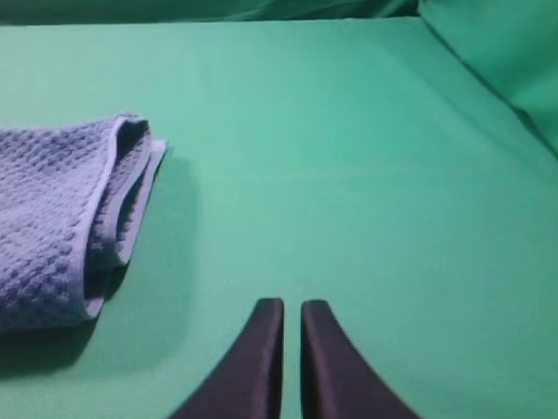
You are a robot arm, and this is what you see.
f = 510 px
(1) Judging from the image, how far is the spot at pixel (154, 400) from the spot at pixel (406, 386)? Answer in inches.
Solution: about 4.7 in
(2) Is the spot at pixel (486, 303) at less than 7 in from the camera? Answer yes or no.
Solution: no
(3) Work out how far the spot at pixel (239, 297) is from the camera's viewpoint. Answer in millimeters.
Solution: about 293 mm
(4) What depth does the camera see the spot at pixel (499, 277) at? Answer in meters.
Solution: about 0.298 m
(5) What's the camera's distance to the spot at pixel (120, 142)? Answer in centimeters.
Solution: about 36.0 cm
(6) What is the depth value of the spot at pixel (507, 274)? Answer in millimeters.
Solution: about 300 mm
